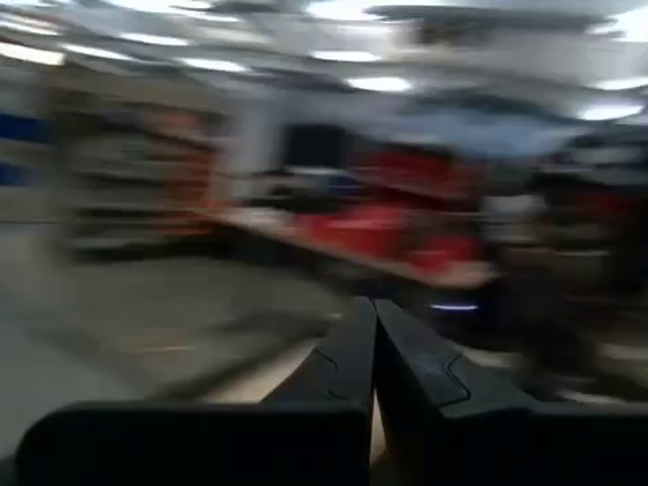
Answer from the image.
### between the surface at x=616, y=66 and the surface at x=201, y=96 which is further from camera
Return JSON.
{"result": "surface at x=201, y=96"}

### I wonder if the surface at x=405, y=49 is further away from the camera than the surface at x=53, y=285. Return JSON.
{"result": true}

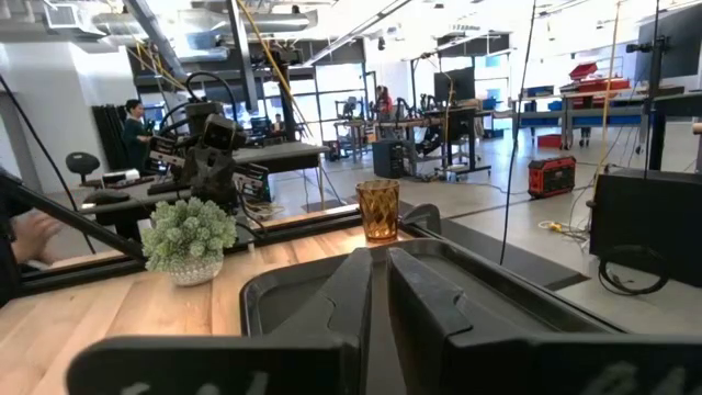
### between the surface at x=563, y=215 and the surface at x=178, y=23 which is further from camera
Return JSON.
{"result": "surface at x=178, y=23"}

### I wonder if the surface at x=114, y=128 is further away from the camera than the surface at x=658, y=77. Return JSON.
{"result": true}

